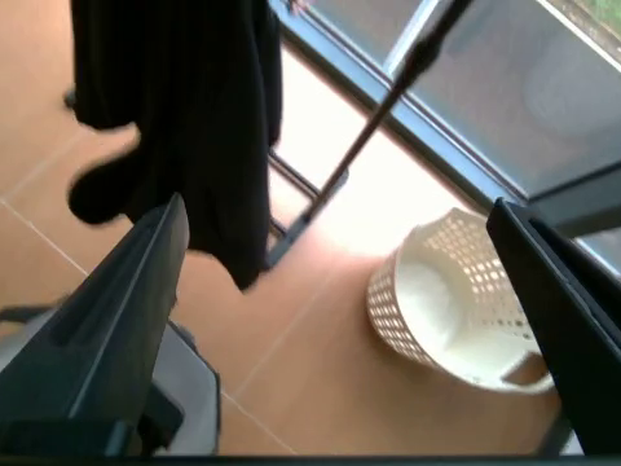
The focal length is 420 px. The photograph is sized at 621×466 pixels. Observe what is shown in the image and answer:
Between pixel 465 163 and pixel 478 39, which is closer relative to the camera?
pixel 478 39

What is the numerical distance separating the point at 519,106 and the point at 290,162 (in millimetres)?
660

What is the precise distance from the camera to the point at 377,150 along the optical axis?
54.02 inches

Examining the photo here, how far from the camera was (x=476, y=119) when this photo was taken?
4.144 feet

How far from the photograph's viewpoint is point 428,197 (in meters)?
1.38

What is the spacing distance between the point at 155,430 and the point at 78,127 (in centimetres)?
87.8

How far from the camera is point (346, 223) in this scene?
129.0cm

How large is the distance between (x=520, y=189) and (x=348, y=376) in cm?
80.8

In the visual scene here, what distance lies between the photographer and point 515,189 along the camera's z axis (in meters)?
1.36

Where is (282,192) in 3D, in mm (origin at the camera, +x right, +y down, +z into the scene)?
(-85, -123, 1270)

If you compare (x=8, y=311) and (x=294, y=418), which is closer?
(x=8, y=311)

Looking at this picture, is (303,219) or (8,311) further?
(303,219)

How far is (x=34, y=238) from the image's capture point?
1.12 meters

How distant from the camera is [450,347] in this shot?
1.22 m

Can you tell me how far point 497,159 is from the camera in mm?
1330

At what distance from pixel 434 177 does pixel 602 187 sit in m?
0.49

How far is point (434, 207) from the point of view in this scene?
137.3cm

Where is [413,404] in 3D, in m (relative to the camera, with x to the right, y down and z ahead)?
(0.302, 0.506, 1.224)

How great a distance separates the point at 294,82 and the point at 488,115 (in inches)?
24.05

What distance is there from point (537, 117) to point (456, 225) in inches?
14.77

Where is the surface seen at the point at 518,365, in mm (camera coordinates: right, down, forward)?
(494, 316, 988)
